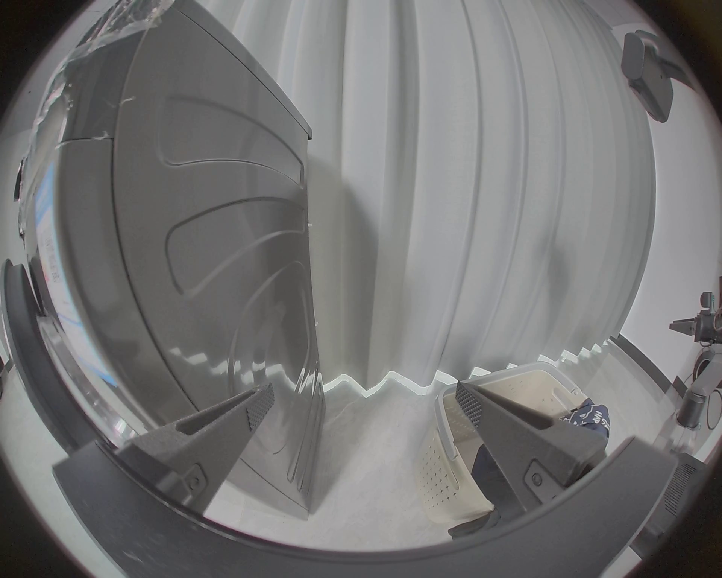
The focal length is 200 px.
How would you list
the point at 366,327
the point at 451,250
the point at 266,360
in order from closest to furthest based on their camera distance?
the point at 266,360 → the point at 451,250 → the point at 366,327

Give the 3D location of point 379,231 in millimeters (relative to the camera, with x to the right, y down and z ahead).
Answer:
(49, -146, 490)

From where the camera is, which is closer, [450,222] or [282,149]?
[282,149]

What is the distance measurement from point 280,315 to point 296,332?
0.272ft

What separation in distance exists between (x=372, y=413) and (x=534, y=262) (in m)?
0.797

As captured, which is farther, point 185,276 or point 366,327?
point 366,327

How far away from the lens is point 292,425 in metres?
0.284

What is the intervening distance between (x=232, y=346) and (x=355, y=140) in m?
0.543

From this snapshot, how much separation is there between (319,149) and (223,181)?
399mm

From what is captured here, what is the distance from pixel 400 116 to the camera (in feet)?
1.299

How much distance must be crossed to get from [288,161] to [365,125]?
313mm

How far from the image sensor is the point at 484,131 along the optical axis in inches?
16.64

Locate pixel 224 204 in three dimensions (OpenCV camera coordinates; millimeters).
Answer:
(-108, -67, 130)

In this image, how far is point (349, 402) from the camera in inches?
26.34

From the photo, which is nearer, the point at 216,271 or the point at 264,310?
the point at 216,271

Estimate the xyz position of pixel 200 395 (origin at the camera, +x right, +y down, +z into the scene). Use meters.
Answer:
(-0.111, 0.075, 0.102)

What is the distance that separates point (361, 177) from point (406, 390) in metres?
0.770

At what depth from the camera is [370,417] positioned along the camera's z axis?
614mm

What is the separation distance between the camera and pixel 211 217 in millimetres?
117

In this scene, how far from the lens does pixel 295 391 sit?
312 mm

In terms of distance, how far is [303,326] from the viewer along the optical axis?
0.374 meters

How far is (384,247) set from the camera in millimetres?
518

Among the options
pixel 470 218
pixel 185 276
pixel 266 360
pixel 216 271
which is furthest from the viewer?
pixel 470 218
